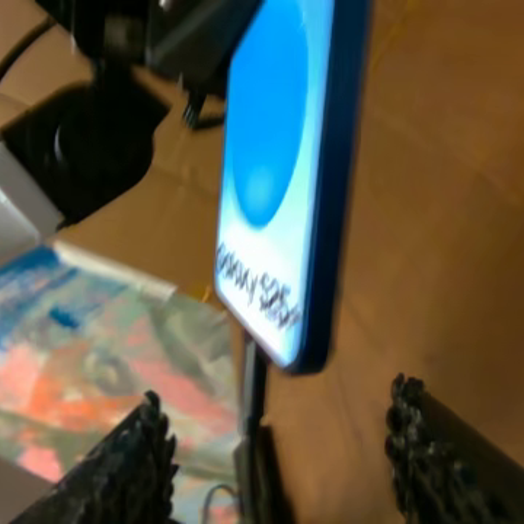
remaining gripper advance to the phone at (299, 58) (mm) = 28
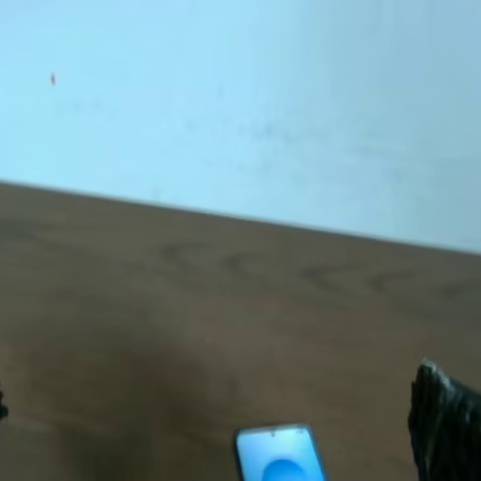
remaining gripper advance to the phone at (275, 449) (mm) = 197
